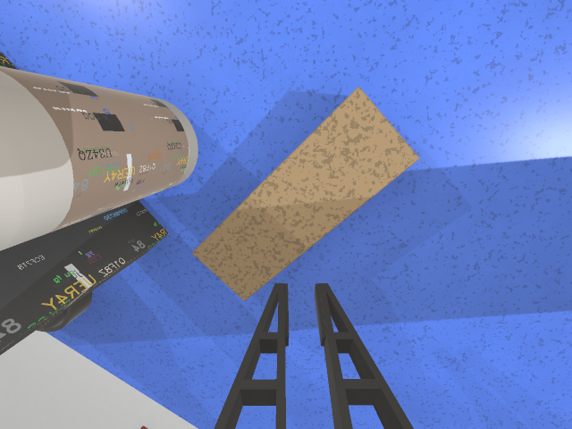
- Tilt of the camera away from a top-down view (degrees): 19
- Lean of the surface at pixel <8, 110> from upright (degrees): 0
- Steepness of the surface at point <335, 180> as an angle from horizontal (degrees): 0
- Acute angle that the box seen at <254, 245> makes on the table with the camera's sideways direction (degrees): 45
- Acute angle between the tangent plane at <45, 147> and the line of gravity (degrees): 0
